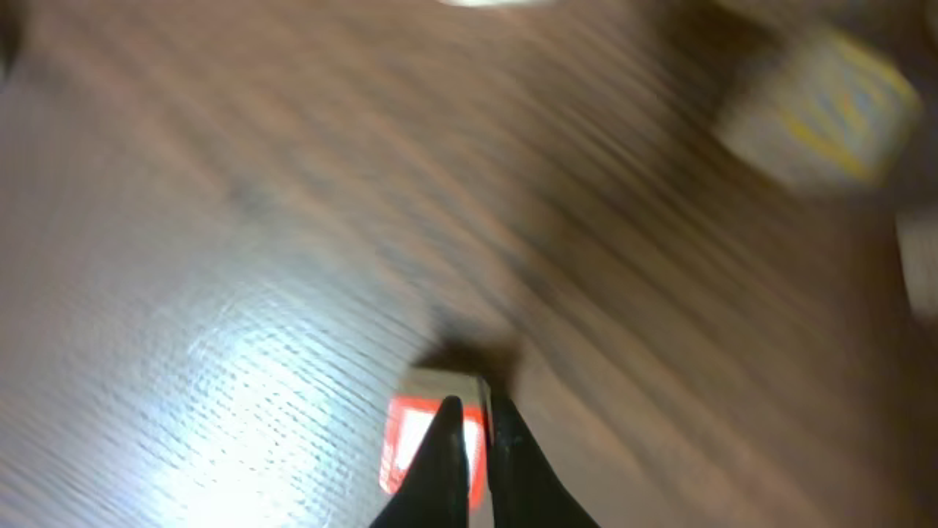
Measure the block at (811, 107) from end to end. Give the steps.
Real size ≈ 5.7 cm
Endpoints: (755, 72), (893, 158)
Size in pixels = √((893 − 755)² + (158 − 72)²) = 163 px
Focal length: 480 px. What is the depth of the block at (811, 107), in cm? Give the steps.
Distance from the camera = focal length × real size ÷ size in pixels = 480 × 5.7 ÷ 163 = 16.8 cm
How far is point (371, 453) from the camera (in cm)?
17.2
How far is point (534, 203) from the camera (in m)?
0.165
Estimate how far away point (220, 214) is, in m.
0.165
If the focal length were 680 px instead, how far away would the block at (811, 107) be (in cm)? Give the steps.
Distance from the camera = focal length × real size ÷ size in pixels = 680 × 5.7 ÷ 163 = 23.8 cm
